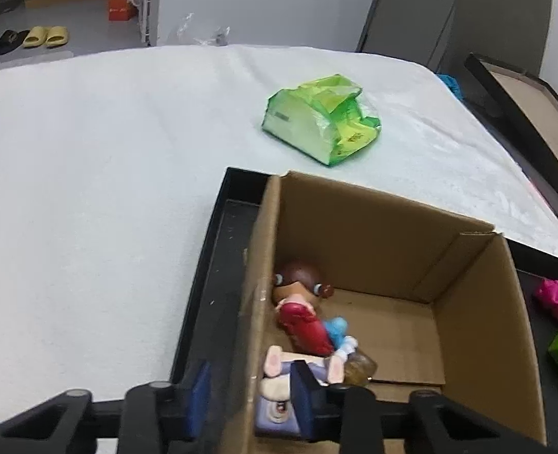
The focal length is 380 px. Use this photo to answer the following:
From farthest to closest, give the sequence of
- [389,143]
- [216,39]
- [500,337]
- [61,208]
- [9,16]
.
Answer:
[9,16] → [216,39] → [389,143] → [61,208] → [500,337]

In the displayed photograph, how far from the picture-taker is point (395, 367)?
233 mm

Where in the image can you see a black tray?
(204, 296)

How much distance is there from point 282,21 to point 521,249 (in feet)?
4.536

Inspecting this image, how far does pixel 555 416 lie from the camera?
24.3 centimetres

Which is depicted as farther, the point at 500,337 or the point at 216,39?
the point at 216,39

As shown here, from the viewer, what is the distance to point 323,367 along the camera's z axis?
185 mm

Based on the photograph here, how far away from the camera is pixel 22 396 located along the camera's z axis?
17.7cm

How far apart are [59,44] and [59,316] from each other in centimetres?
168.9

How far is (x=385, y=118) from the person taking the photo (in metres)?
0.486

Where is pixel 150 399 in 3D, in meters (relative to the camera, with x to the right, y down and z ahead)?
(-0.032, 0.042, 0.083)

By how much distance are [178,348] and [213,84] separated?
1.187 ft

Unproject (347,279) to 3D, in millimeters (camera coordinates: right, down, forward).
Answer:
(48, 35, 257)

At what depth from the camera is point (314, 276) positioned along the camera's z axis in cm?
23.8

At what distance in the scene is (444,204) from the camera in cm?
39.2

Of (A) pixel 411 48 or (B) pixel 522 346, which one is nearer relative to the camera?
(B) pixel 522 346

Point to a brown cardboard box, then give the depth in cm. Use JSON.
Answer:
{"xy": [487, 304], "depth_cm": 20.9}

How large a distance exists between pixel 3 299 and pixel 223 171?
21.8 cm

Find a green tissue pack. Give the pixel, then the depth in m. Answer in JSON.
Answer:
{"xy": [322, 118], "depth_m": 0.363}

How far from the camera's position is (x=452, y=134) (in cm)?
50.4
